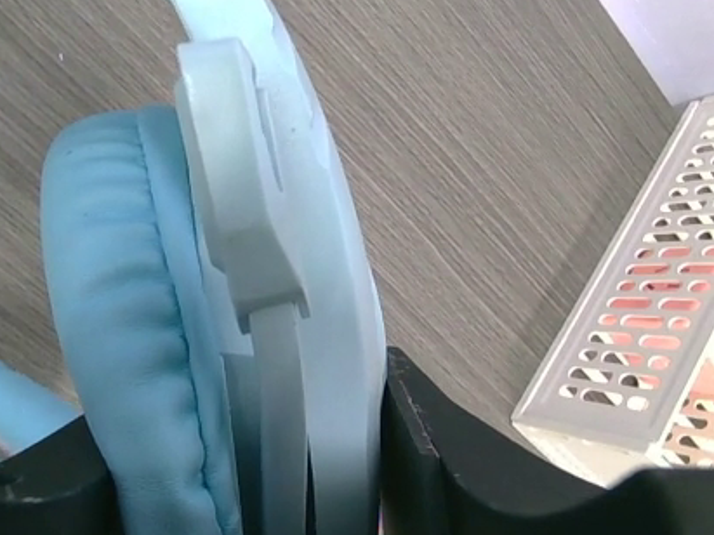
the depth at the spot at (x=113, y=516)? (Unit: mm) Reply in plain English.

From the lens, the spot at (x=113, y=516) is about 68 mm away.

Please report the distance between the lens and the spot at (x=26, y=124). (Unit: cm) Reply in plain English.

Seen from the camera, the spot at (x=26, y=124) lies at a depth of 26.1 cm.

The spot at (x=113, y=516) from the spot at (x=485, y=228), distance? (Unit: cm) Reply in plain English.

Straight-line distance, the spot at (x=113, y=516) to the spot at (x=485, y=228): 32.9 cm.

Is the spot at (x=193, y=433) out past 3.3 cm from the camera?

yes

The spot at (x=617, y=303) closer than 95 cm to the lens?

yes

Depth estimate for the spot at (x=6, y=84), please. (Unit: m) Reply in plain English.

The depth of the spot at (x=6, y=84) is 0.257 m.

